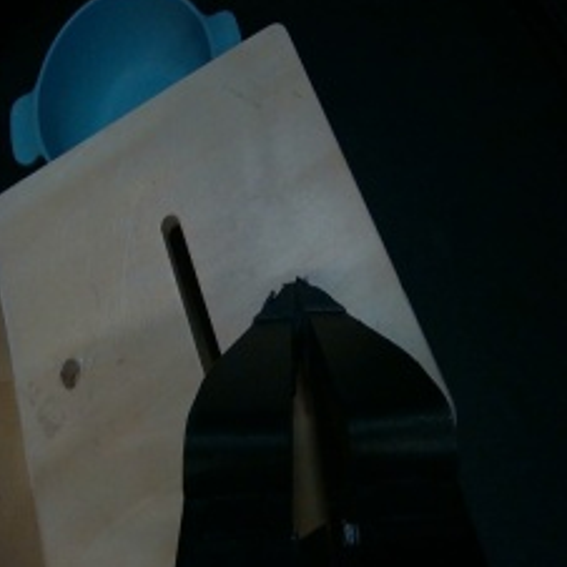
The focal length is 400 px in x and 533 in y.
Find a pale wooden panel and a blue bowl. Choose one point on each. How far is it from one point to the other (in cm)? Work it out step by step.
Pale wooden panel: at (156, 367), depth ≈ 14.9 cm
Blue bowl: at (119, 66), depth ≈ 28.8 cm
Difference across the image ≈ 15.4 cm
Depth difference = 28.8 - 14.9 = 13.9 cm
Distance = √(difference across the image² + depth difference²) = √(15.4² + 13.9²) = 20.7 cm
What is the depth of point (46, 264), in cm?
16.3
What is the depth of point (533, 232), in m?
0.24
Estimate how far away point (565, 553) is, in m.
0.20
